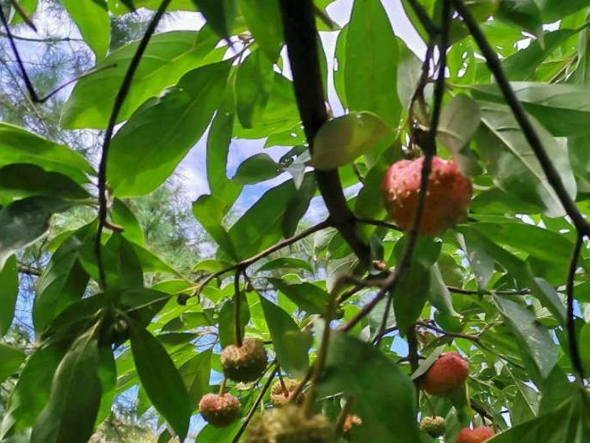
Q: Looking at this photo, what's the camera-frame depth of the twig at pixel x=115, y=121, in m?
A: About 0.403 meters.
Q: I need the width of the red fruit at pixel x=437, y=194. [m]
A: About 0.029 meters across.
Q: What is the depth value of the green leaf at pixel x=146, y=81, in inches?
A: Close to 19.9 inches.
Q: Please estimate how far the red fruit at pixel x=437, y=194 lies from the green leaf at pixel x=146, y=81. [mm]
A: Close to 187 millimeters.
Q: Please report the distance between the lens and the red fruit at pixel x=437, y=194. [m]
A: Roughly 0.383 meters from the viewpoint.
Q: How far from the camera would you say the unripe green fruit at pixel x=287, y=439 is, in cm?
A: Approximately 30.8 centimeters.
